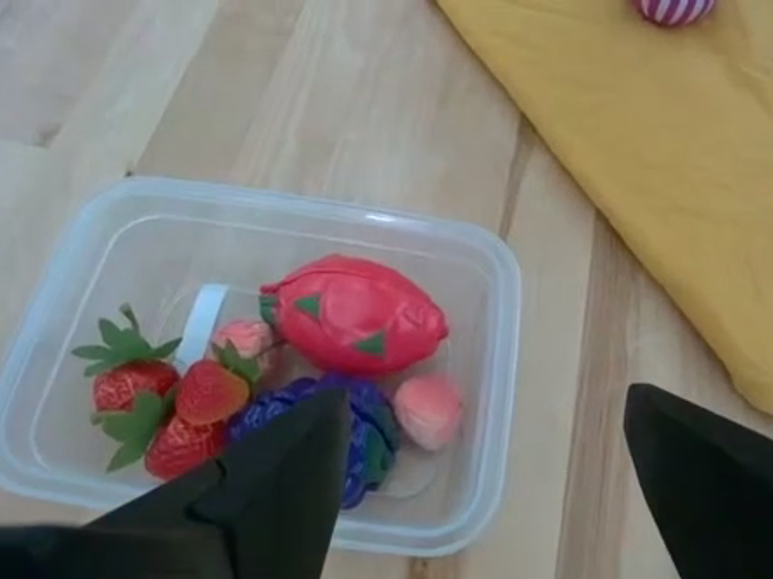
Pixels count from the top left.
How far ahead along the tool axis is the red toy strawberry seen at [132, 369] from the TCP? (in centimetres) 9.5 centimetres more.
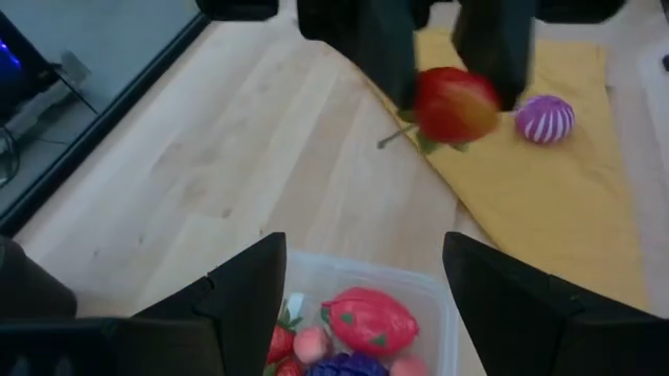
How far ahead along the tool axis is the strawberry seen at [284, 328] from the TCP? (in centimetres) 12.8 centimetres more.
